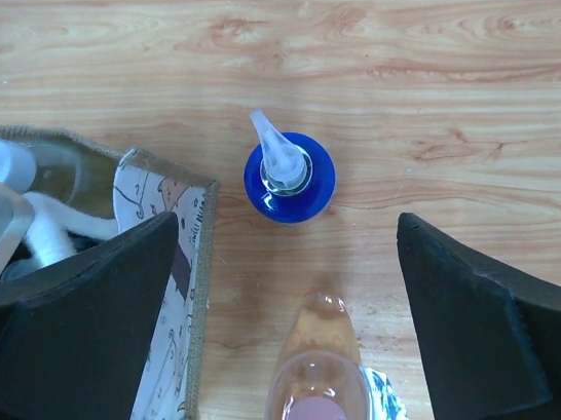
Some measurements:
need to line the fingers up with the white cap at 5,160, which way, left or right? I'd say left.
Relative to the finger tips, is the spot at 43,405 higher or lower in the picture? In the picture, the spot at 43,405 appears lower than the finger tips.
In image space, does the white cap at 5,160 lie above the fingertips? Yes.
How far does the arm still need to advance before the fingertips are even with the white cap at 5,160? 5.1 cm ahead.
